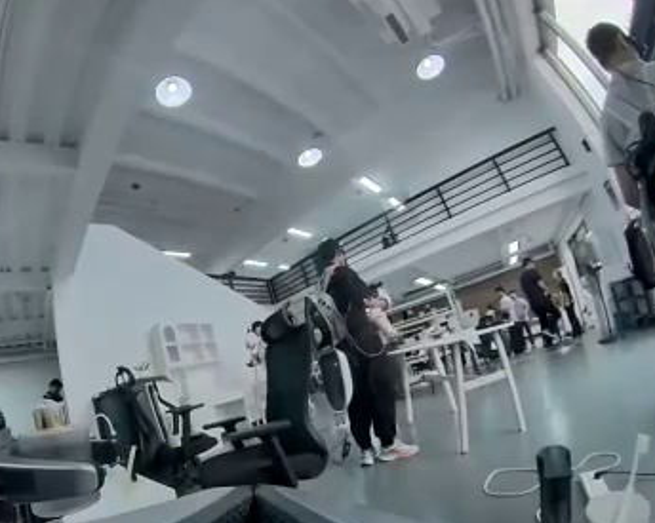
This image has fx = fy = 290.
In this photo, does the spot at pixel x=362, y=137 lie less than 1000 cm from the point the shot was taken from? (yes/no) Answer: yes
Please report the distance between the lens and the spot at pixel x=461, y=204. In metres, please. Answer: approximately 5.842 m
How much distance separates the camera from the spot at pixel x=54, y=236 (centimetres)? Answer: approximately 207.7 cm
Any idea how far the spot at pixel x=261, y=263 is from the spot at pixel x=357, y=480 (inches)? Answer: approximately 319.5 in
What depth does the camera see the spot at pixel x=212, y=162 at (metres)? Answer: approximately 6.329 m
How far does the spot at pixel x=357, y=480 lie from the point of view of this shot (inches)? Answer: approximately 60.9 in
